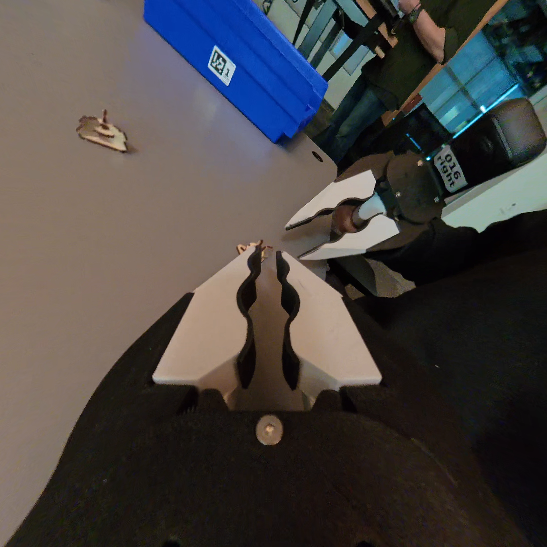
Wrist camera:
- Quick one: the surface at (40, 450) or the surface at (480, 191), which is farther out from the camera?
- The surface at (480, 191).
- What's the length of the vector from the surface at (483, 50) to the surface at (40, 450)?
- Approximately 656 cm.
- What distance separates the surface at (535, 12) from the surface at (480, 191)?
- Approximately 314 cm.
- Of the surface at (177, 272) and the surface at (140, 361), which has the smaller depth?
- The surface at (140, 361).
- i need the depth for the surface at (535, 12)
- Approximately 313 cm.
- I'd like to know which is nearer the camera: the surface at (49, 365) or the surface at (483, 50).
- The surface at (49, 365).
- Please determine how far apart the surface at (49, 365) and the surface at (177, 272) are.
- Approximately 8 cm.
